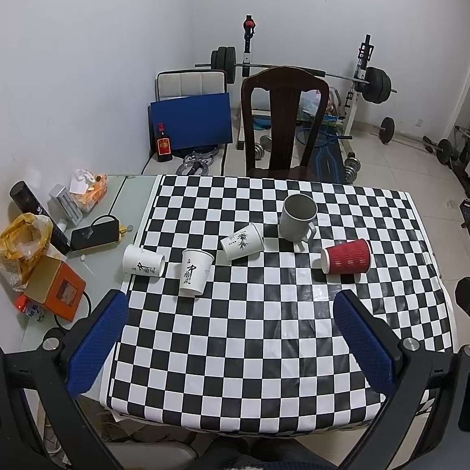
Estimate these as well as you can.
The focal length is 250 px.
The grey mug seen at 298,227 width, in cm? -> 7.6 cm
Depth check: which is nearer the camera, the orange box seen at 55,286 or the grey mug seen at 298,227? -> The orange box
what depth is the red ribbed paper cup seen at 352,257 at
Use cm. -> 51.4 cm
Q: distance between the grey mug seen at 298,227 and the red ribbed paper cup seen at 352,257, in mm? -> 146 mm
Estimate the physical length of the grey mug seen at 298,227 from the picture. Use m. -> 0.122 m
